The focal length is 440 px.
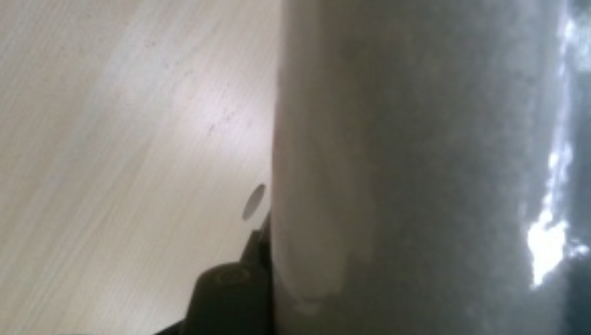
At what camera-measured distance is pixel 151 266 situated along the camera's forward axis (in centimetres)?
38.4

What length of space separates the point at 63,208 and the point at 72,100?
0.064 m

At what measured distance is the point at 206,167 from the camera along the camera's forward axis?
39.6 cm

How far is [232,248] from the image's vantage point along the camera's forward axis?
1.902 feet

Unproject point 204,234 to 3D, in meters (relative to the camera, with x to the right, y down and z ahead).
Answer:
(-0.092, 0.069, 0.466)

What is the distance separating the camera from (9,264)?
0.233 metres

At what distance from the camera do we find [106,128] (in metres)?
0.254

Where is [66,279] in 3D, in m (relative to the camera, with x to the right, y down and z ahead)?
(-0.138, 0.068, 0.281)

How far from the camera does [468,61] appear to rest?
0.051 m

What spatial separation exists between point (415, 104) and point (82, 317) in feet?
1.087

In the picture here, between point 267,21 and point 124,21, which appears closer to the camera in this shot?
point 124,21

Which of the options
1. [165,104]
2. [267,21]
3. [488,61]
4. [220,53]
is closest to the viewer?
[488,61]

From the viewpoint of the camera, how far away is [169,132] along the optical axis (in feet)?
1.033

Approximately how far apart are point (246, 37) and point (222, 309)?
31.0cm

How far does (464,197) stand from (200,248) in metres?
0.443

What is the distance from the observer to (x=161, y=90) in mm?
285

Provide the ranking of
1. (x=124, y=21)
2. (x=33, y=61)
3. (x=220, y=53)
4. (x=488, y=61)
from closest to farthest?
(x=488, y=61) < (x=33, y=61) < (x=124, y=21) < (x=220, y=53)

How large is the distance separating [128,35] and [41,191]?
0.089 meters

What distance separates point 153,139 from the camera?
30.1 cm

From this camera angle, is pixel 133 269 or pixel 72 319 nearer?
pixel 72 319

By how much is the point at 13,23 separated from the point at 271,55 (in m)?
0.252

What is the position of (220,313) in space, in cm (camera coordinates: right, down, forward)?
(-1.2, 2.3, 7.0)
